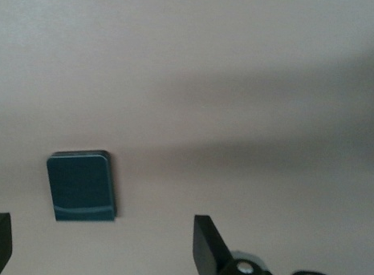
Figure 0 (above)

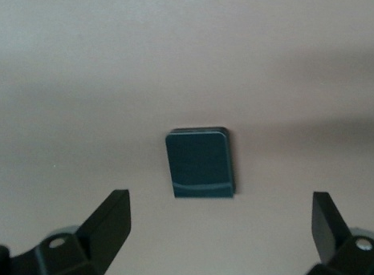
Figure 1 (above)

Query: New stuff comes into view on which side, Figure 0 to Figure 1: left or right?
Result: Left
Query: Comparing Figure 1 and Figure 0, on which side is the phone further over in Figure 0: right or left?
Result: Left
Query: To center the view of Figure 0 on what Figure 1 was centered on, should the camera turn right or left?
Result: Left
